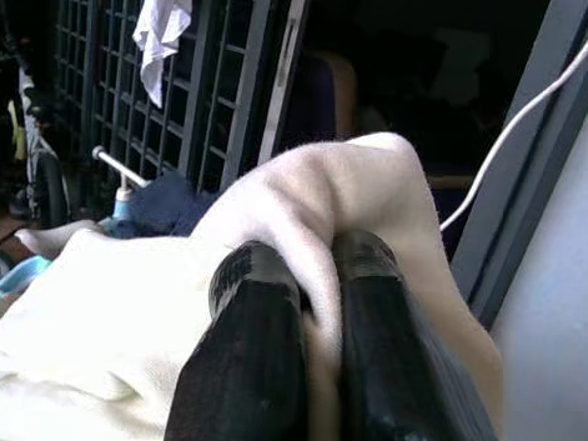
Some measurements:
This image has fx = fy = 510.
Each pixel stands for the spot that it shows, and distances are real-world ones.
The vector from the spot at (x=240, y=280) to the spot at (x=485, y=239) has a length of 30.5 in.
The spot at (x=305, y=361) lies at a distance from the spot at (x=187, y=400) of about 0.6 in.
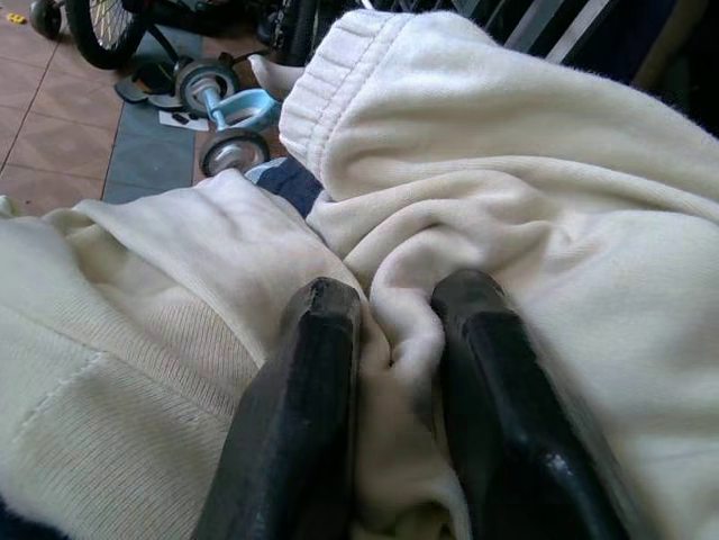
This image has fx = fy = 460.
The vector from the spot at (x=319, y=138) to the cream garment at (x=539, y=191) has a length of 2.1 in.
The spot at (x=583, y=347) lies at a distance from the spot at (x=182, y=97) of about 51.3 in.
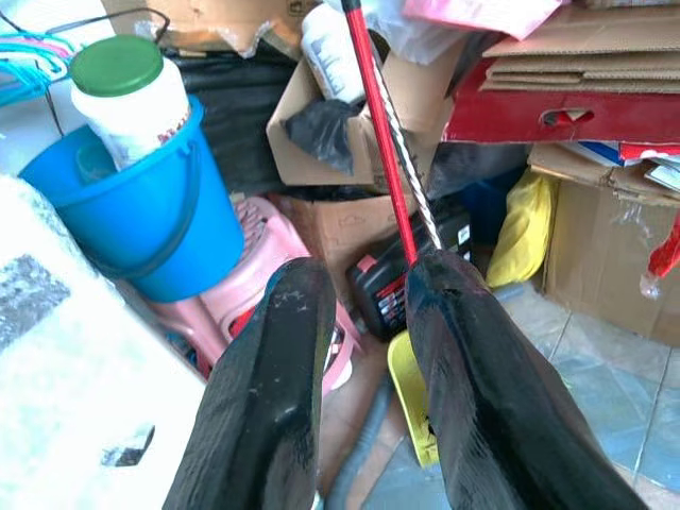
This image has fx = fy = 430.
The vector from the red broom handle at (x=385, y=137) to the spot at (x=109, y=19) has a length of 22.5 in.
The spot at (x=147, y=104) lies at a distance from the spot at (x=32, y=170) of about 10.0 in.
